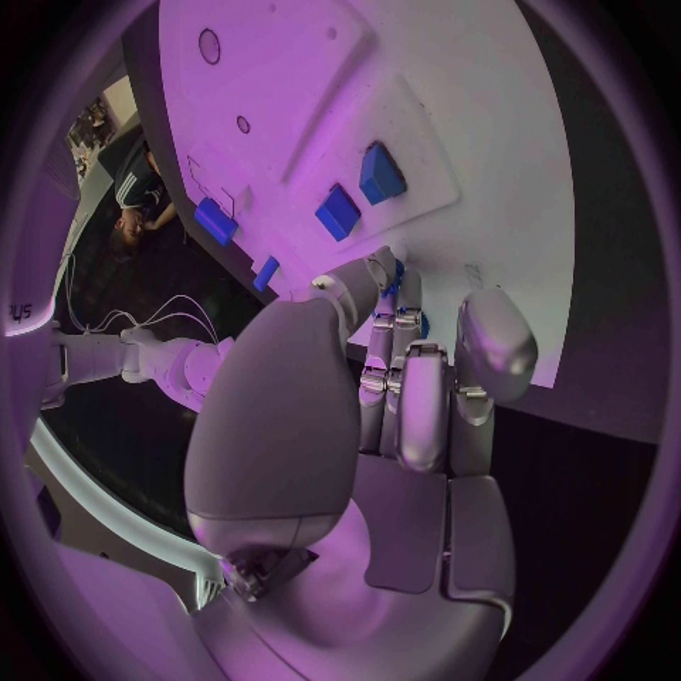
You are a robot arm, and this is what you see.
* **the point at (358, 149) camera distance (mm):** 76
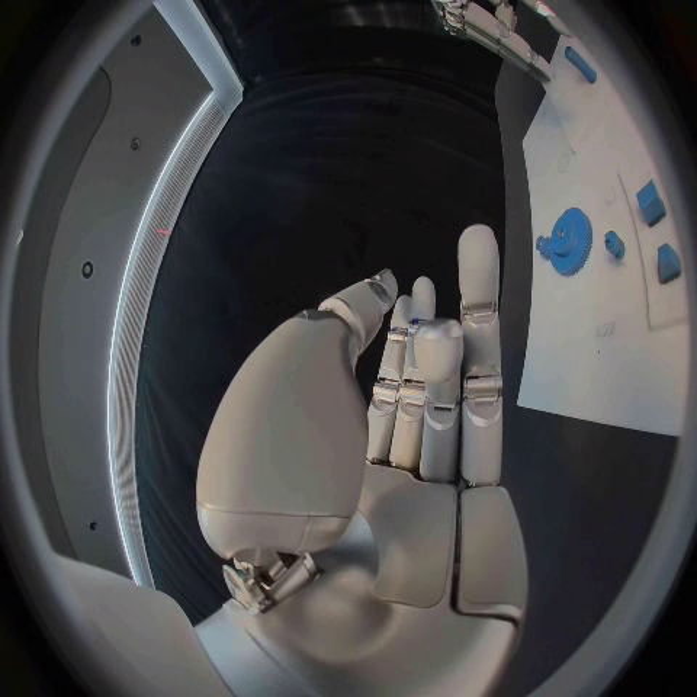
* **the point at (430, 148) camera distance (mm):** 519
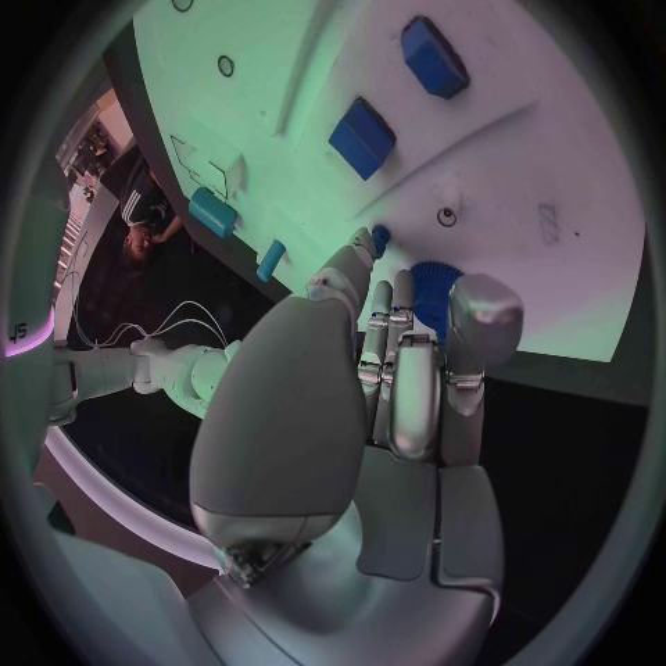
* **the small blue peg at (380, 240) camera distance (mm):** 117
